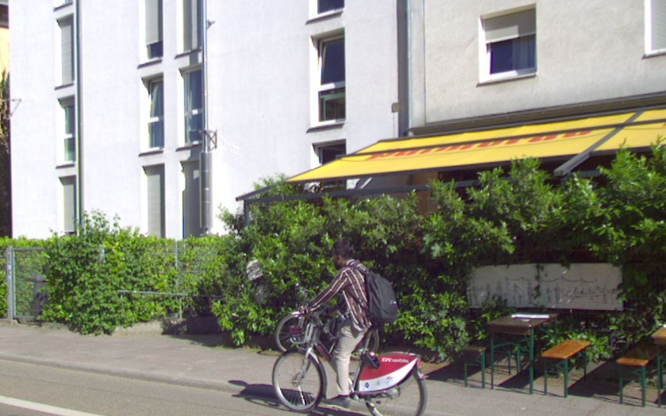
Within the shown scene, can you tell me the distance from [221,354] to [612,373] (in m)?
5.35

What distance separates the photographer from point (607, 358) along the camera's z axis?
29.8 feet

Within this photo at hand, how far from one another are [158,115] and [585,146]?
14.5 metres

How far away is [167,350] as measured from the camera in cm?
1133

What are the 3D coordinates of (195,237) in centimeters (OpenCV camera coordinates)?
(-398, 80, 2038)

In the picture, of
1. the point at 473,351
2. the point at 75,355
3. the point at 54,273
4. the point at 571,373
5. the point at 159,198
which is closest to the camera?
the point at 571,373

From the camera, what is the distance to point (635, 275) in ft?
29.4

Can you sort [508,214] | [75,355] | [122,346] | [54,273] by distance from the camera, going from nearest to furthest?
1. [508,214]
2. [75,355]
3. [122,346]
4. [54,273]

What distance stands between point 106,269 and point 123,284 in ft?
1.67

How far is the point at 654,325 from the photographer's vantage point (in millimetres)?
8884

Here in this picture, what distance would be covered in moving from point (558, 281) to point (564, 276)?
0.29 feet

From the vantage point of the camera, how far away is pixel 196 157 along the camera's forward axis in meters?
20.8

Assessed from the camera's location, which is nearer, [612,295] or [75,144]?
[612,295]

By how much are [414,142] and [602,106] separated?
347 cm

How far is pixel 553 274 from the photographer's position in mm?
9492

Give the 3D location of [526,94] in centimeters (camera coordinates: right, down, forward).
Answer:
(390, -223, 1571)

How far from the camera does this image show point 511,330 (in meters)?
9.55

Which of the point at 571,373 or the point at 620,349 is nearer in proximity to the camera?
the point at 571,373

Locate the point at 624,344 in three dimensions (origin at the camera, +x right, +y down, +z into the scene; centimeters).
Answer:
(340, 159, 905)

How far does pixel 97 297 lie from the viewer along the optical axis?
13.9m

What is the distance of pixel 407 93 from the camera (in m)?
16.9

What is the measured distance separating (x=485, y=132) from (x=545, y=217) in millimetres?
5721

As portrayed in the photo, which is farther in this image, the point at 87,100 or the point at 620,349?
the point at 87,100
